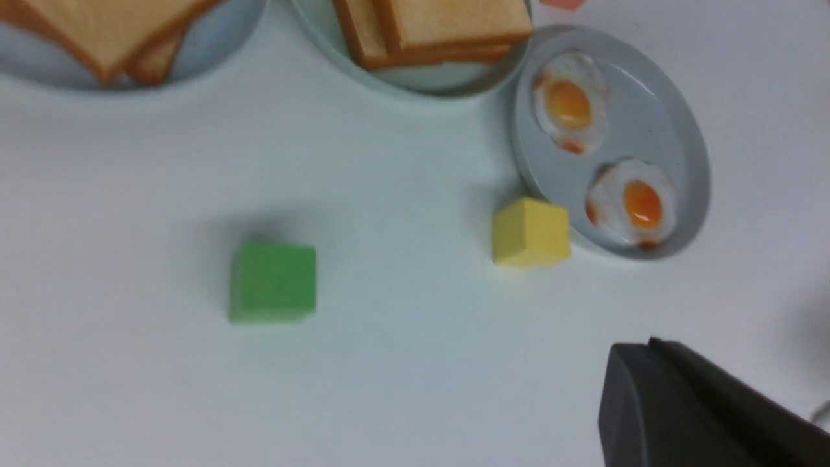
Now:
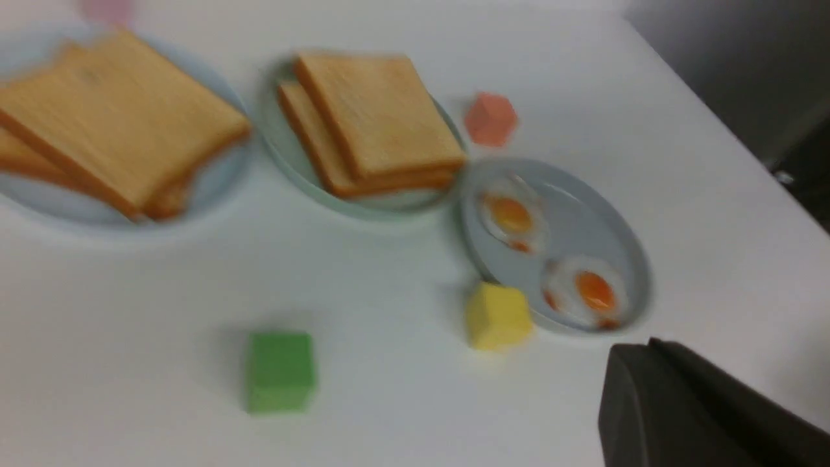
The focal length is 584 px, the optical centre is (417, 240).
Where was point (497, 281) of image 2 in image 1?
[538, 191]
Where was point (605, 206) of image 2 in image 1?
[678, 103]
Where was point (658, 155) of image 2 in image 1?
[749, 35]
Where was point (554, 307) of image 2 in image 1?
[593, 221]
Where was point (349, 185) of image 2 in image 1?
[382, 55]
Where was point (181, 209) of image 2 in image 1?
[168, 69]
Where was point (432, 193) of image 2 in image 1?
[482, 68]
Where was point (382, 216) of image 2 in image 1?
[416, 98]
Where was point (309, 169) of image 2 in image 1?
[333, 23]
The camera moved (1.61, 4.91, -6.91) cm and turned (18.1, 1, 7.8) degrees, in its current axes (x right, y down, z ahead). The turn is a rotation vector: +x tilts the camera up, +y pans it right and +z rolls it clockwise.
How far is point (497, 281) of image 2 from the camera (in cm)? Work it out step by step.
In image 1: (538, 191)
Lens distortion: small
Without the rotation = (538, 191) rotated by (-18.1, -1, -7.8) degrees = (534, 362)
Disparity in y = 362 − 281 = 81 px
Pixels from centre = 362 − 240 = 122 px
Depth = (focal length × move down − pixels from centre × move ahead) / disparity = (584 × 4.91 − 122 × (-6.91)) / 81 = (2867.44 − (-843.02)) / 81 = 3710.46 / 81 = 45.8 cm
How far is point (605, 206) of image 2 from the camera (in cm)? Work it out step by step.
In image 1: (678, 103)
Lens distortion: small
Without the rotation = (678, 103) rotated by (-18.1, -1, -7.8) degrees = (650, 258)
Disparity in y = 258 − 206 = 52 px
Pixels from centre = 258 − 240 = 18 px
Depth = (focal length × move down − pixels from centre × move ahead) / disparity = (584 × 4.91 − 18 × (-6.91)) / 52 = (2867.44 − (-124.38)) / 52 = 2991.82 / 52 = 57.5 cm
